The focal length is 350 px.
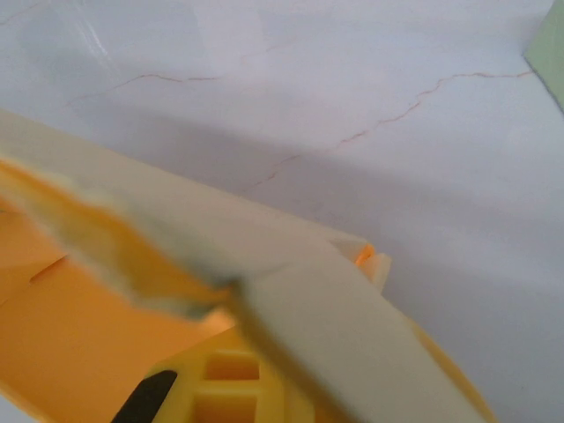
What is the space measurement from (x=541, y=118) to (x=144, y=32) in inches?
12.79

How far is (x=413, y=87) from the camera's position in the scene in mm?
237

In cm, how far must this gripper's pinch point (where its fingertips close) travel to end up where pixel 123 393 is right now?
5.3

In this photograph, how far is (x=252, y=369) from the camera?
0.071 meters

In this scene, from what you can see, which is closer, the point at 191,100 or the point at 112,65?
the point at 191,100

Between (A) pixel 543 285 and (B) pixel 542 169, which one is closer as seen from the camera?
(A) pixel 543 285

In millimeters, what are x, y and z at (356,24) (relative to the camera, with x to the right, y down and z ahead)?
(62, -153, 281)

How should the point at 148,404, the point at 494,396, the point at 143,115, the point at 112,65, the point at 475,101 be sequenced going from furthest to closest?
the point at 112,65
the point at 143,115
the point at 475,101
the point at 494,396
the point at 148,404

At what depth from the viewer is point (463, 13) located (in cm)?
26.9

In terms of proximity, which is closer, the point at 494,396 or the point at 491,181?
the point at 494,396

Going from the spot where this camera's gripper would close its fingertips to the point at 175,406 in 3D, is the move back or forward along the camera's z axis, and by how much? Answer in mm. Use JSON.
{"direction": "back", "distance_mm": 40}

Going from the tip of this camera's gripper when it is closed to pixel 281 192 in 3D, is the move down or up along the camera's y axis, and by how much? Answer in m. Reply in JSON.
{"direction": "up", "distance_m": 0.045}

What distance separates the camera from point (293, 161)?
0.718 ft

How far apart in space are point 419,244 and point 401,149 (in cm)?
6.4

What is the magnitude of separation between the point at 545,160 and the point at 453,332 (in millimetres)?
117

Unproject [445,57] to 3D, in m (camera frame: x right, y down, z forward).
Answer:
(0.119, -0.111, 0.247)

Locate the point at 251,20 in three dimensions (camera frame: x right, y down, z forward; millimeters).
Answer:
(-25, -168, 304)

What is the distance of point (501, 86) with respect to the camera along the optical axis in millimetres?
227

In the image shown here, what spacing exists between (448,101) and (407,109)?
0.090 ft

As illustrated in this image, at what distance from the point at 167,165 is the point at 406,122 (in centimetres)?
15.9

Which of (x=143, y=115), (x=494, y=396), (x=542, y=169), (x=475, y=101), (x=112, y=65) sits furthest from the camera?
(x=112, y=65)

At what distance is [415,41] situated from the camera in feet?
0.855

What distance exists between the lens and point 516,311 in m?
0.158

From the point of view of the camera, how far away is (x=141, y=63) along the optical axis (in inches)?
11.58

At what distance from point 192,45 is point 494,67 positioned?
0.236m

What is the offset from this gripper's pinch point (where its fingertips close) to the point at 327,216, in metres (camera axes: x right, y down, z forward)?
(0.025, -0.031, 0.102)

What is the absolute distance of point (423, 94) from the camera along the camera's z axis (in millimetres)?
232
